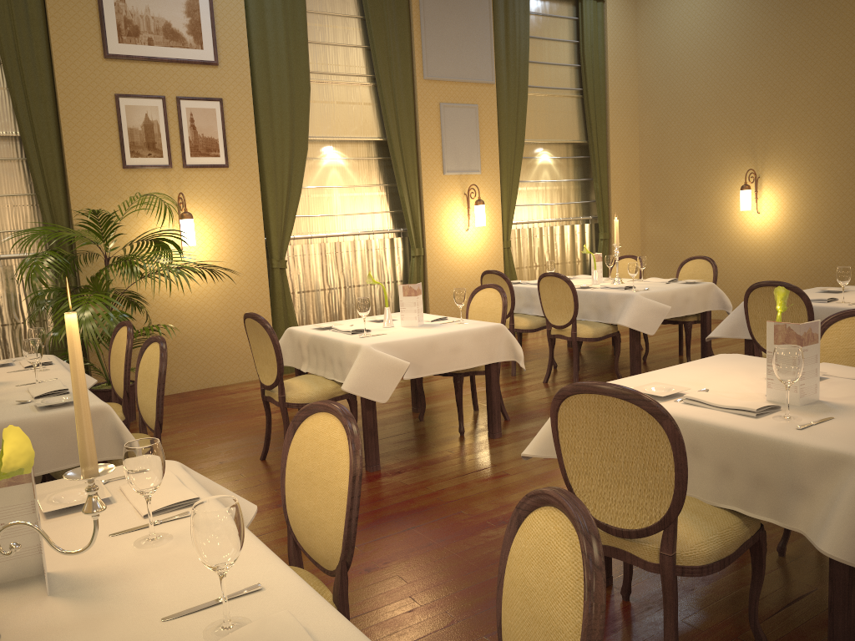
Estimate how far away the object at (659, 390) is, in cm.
268.7
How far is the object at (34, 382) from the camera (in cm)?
359.6
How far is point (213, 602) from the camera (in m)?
1.36
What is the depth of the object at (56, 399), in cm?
309.3
